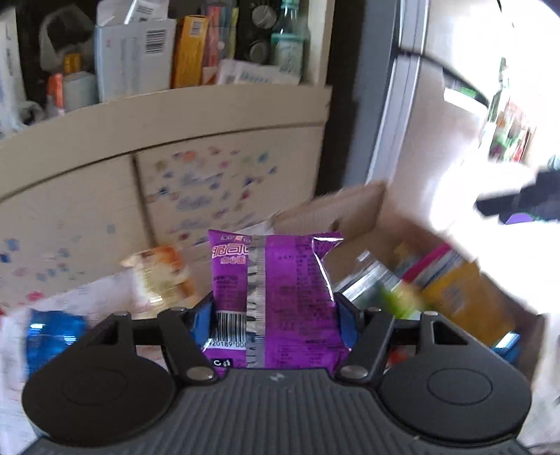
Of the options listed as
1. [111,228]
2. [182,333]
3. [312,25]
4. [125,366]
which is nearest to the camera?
[125,366]

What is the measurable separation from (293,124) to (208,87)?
0.429 feet

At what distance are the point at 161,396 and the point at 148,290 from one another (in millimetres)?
203

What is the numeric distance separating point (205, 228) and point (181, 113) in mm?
156

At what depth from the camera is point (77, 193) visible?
0.21 m

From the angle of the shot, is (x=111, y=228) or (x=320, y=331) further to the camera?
(x=111, y=228)

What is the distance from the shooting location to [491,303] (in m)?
0.16

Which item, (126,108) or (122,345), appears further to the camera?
(126,108)

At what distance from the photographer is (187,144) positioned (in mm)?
261

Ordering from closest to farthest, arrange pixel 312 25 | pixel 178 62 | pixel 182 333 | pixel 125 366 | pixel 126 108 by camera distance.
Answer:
pixel 125 366, pixel 182 333, pixel 126 108, pixel 178 62, pixel 312 25

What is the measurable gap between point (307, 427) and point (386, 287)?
0.594ft

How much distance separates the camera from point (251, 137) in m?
0.30

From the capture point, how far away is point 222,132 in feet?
0.92

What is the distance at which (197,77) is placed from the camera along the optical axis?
0.822 feet

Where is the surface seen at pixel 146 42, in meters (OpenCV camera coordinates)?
(-0.122, -0.180, 0.172)

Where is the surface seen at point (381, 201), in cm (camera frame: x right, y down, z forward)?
(14.9, -4.8, 34.7)

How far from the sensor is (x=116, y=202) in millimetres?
245

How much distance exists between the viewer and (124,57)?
0.556ft

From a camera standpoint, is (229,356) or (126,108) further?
(126,108)

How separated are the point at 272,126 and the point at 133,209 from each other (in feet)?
0.64

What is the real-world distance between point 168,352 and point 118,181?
23.3 centimetres

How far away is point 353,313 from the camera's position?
0.10 meters

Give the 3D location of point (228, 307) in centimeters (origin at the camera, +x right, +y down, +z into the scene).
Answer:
(-2.4, 3.5, 12.2)
